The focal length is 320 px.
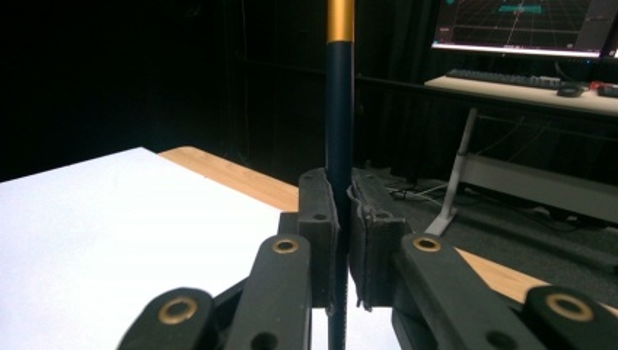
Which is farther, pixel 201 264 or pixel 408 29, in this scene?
pixel 408 29

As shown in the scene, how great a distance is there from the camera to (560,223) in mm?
1719

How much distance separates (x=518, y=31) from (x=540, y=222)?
1035 millimetres

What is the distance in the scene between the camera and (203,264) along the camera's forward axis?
333 mm

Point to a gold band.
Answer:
[341,21]

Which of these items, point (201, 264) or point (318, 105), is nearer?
point (201, 264)

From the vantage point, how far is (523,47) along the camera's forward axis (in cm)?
128.4

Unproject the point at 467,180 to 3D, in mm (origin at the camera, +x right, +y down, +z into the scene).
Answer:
(789, 26, 1571)

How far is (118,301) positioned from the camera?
28.4cm

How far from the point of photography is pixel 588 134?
4.820ft

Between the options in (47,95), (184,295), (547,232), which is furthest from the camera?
(547,232)

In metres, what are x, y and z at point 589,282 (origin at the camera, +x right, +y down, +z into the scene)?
(1.170, 0.447, 1.311)

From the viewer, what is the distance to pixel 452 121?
1.827 metres

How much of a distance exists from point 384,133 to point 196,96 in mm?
1196

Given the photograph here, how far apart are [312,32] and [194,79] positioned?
1.935ft

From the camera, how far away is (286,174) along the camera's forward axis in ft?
5.657

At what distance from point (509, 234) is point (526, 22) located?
98.5 cm

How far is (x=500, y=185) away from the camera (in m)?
1.496
